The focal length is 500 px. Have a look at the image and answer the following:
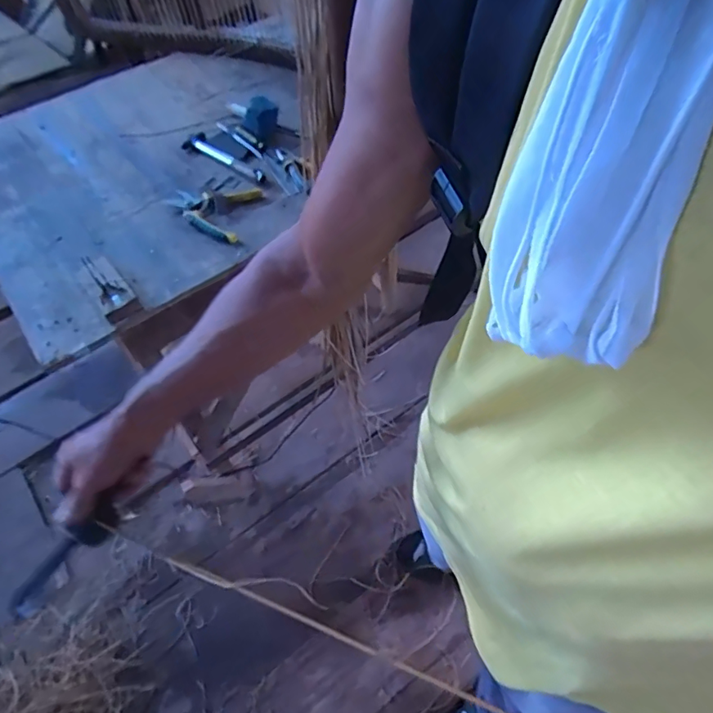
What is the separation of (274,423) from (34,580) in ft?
2.178

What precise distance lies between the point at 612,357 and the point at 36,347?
32.78 inches

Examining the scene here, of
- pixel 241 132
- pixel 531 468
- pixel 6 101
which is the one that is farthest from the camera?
pixel 6 101

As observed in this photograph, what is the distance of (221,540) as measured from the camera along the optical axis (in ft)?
4.145

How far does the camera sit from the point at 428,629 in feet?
3.775

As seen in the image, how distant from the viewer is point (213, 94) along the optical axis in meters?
1.108

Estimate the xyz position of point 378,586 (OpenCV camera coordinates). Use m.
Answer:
(0.051, 0.542, 1.179)

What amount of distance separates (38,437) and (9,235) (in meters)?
0.734

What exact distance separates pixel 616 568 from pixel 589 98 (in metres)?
0.229

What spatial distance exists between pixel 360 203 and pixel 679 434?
0.206m

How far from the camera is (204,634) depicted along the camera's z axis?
1147 mm

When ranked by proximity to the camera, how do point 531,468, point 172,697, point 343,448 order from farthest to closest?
point 343,448 → point 172,697 → point 531,468

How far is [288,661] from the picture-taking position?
1111 mm

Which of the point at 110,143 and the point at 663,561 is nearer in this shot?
the point at 663,561

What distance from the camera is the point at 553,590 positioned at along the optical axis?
0.997 feet

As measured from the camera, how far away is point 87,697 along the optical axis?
1064mm

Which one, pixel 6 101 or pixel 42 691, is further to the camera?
pixel 6 101

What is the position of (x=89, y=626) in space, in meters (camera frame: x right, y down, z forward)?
(-0.614, 0.622, 1.151)

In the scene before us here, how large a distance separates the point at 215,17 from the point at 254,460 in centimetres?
125.5

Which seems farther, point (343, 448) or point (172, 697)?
point (343, 448)

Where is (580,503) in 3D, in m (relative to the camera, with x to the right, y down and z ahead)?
(0.119, 0.078, 0.266)

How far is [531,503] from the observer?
11.67 inches

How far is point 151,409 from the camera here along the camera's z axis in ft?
1.552
